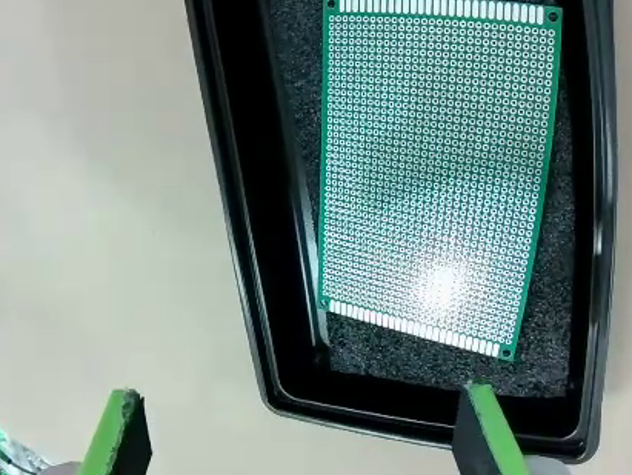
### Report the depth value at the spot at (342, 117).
191 millimeters

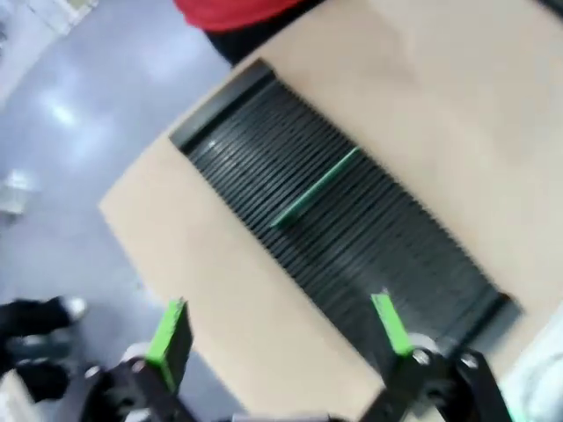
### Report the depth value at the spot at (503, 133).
377 millimeters

